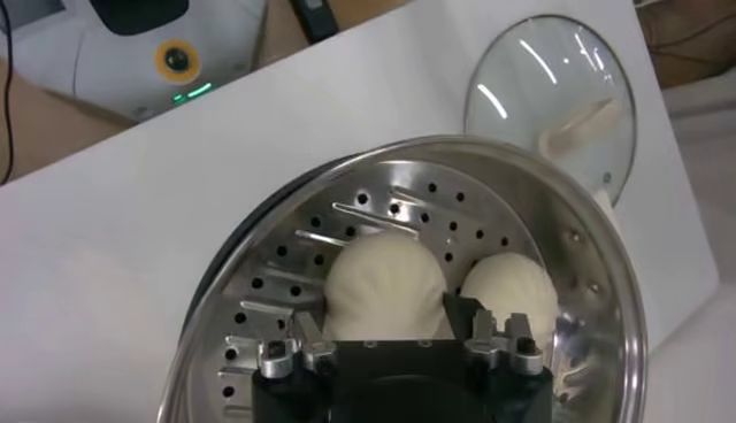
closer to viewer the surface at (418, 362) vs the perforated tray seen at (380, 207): surface at (418, 362)
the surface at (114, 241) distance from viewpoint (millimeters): 340
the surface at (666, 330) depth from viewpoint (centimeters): 59
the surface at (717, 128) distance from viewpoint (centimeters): 107
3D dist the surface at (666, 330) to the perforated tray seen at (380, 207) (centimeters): 59
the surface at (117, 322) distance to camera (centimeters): 34
